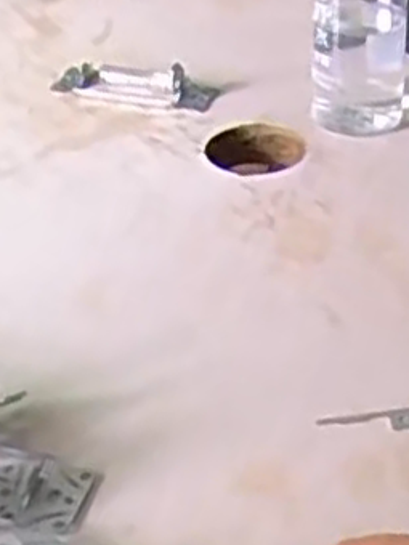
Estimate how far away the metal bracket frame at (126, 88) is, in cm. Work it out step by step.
Endpoints: (54, 81), (222, 91)
True span ≈ 11.0 cm
Span in the image = √((222 - 54)² + (91 - 81)²) = 168 px
Focal length ≈ 1040 px
Depth = focal length · true span / span in the image = 1040 · 11.0 / 168 = 68.1 cm
